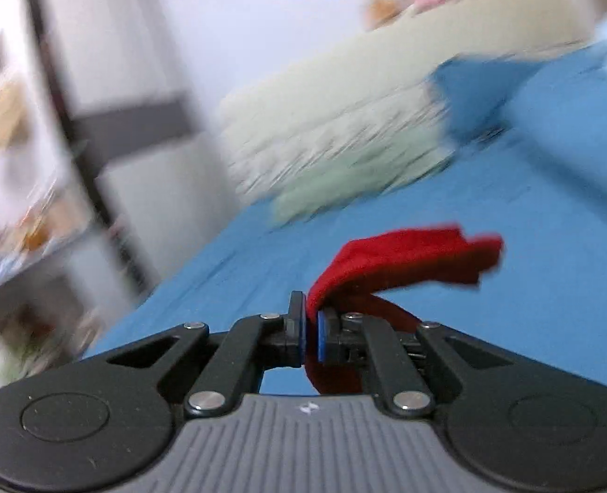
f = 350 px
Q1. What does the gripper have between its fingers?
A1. The gripper is holding a piece of red cloth.

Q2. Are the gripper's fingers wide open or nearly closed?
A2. Nearly closed

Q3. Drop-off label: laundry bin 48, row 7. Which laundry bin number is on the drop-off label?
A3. The label says laundry bin 48.

Q4. How far back from the lens is the surface at (476,113)? Measure in cm. Reply in plain English.
A4. The camera's distance to the surface at (476,113) comes out to 103.1 cm.

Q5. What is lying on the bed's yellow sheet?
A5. The sheet is blue, not yellow; pillows are lying on it.

